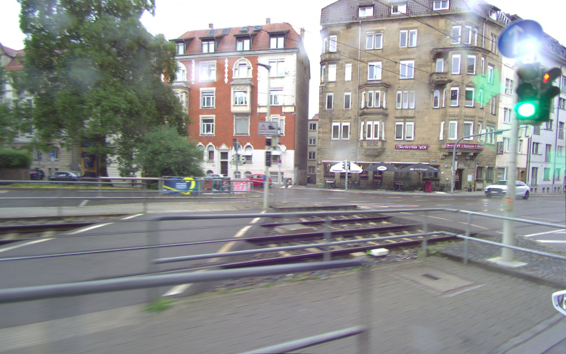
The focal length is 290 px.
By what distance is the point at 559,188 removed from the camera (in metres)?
46.5

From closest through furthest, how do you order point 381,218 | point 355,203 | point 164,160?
point 381,218
point 355,203
point 164,160

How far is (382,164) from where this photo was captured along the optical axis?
30752mm

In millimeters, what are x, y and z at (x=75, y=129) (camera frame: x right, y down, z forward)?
(-12272, -2800, 16959)

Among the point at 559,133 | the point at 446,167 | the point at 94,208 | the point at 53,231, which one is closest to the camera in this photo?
the point at 53,231

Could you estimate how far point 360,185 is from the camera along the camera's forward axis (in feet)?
111

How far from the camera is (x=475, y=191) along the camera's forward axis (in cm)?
2974

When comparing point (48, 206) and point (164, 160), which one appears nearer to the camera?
point (48, 206)

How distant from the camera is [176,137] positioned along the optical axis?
19476mm

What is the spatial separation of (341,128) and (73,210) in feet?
100

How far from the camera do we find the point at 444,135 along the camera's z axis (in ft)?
105

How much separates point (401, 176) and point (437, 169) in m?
3.88

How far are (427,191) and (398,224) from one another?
19691mm

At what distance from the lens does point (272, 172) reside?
37.6 meters

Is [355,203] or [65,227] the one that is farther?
[355,203]

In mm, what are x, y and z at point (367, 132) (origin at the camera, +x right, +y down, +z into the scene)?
(11662, -6270, 41020)

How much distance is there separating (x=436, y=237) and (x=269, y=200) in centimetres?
639

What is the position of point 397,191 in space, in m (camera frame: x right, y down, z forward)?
(10.07, 1.11, 26.00)

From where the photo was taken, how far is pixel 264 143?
3740 centimetres

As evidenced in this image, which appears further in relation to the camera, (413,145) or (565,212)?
(413,145)

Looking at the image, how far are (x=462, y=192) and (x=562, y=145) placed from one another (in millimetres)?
34282

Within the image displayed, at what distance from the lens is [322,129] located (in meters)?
35.6

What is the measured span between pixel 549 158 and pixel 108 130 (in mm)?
58077
